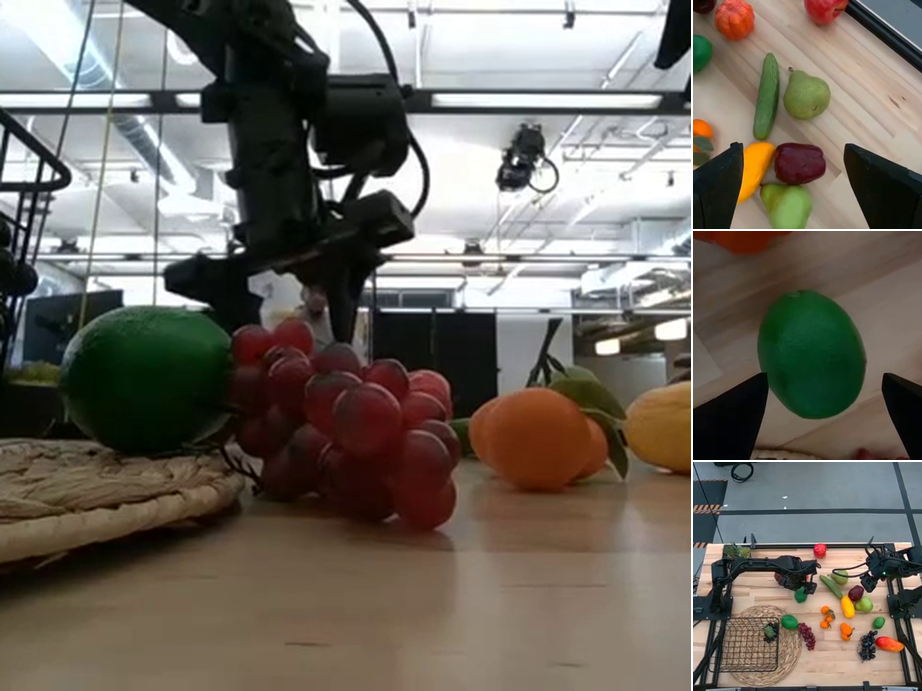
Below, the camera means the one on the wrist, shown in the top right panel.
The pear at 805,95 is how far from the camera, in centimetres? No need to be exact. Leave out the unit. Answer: 33
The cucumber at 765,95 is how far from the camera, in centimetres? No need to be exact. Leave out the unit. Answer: 36
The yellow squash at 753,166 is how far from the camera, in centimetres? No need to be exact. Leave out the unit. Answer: 32
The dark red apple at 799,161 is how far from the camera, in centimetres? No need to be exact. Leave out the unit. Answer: 32
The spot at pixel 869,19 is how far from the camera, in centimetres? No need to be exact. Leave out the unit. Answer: 44
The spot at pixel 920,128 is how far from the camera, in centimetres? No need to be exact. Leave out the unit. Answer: 41
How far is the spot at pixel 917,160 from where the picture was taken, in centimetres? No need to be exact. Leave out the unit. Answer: 40
